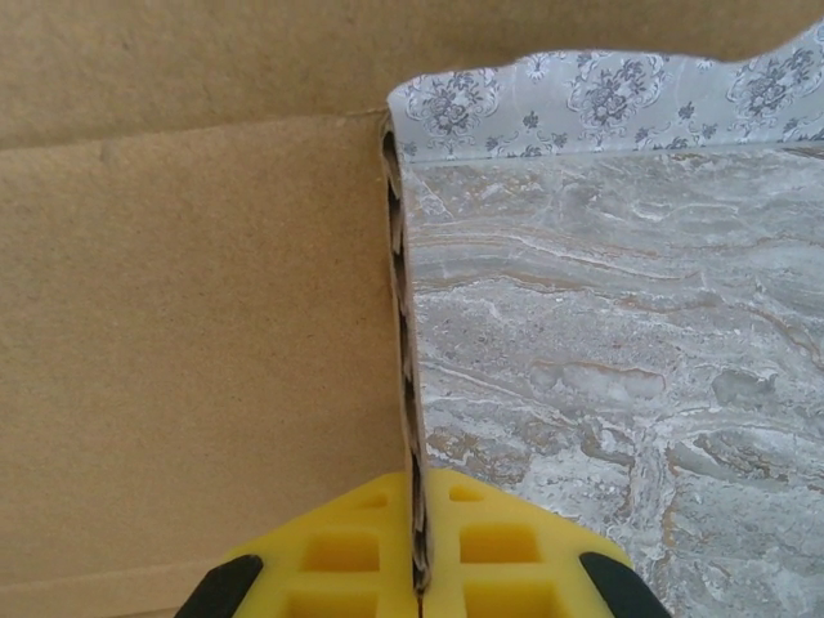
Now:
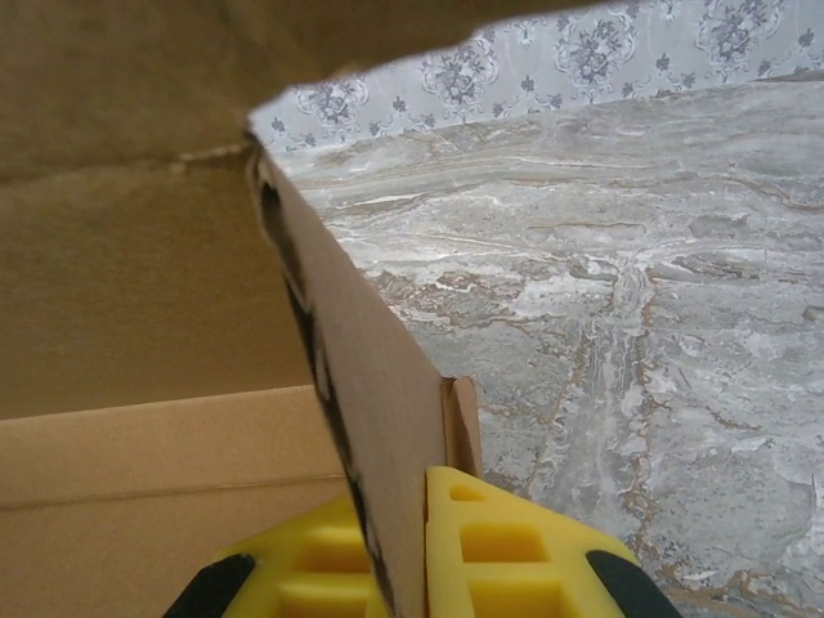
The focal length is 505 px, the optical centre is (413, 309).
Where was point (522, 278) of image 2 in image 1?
[526, 449]
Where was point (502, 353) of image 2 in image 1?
hidden
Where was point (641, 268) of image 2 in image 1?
[661, 448]
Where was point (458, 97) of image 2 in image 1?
[448, 127]
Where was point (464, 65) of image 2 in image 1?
[458, 93]
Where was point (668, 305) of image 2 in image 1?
[690, 514]
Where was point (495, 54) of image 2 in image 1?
[497, 85]
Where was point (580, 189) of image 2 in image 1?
[591, 305]
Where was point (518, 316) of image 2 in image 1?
hidden
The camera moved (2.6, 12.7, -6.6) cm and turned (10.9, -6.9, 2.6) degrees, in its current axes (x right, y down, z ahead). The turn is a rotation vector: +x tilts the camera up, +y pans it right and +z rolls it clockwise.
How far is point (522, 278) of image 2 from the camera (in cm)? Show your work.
In image 1: (526, 449)
Lens distortion: small
With the camera's turn undone = (526, 449) rotated by (-10.9, 6.9, -2.6) degrees = (613, 560)
Disparity in y = 560 - 278 = 282 px
Pixels from centre = 560 - 309 = 251 px
Depth = (focal length · move down - pixels from centre · move ahead) / disparity = (505 · 12.7 - 251 · (-6.6)) / 282 = (6413.5 - (-1656.6)) / 282 = 8070.1 / 282 = 28.6 cm
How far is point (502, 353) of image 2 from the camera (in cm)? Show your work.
In image 1: hidden, so can't triangulate
Estimated depth ≈ 24.8 cm
